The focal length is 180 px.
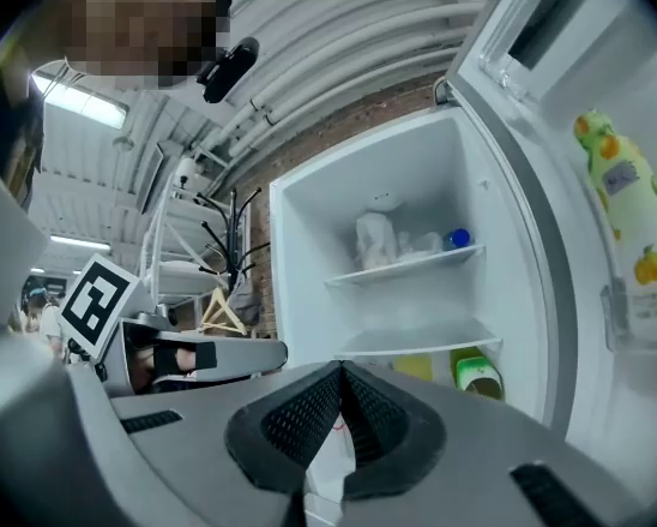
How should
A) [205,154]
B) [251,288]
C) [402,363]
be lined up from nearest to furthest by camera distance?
1. [402,363]
2. [251,288]
3. [205,154]

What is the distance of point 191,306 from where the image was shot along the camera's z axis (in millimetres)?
1942

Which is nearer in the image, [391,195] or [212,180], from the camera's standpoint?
[391,195]

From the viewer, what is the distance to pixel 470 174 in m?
0.28

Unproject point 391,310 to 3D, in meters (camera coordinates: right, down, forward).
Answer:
(0.241, 0.180, 0.658)

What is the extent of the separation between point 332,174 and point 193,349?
414 mm

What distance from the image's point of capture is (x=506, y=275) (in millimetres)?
234

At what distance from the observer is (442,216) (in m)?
0.54

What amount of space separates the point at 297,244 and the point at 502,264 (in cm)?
44.1

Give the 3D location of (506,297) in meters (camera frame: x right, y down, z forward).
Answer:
(0.327, 0.061, 0.243)

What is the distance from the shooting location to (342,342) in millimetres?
511

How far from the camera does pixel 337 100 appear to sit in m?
1.10

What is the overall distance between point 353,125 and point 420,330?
50.50 inches

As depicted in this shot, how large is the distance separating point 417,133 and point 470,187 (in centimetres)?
15.5

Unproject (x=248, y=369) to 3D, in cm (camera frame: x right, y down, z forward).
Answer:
(-6.2, 8.0, 12.2)

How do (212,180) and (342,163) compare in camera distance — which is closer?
(342,163)

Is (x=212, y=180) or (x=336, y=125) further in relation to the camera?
(x=212, y=180)

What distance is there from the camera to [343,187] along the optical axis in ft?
1.47

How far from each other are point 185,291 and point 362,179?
5.693 feet

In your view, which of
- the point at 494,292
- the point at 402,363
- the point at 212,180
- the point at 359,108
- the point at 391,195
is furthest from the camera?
the point at 212,180

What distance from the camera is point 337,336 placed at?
49.9cm

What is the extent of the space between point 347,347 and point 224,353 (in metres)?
0.45

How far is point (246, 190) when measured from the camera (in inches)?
62.23
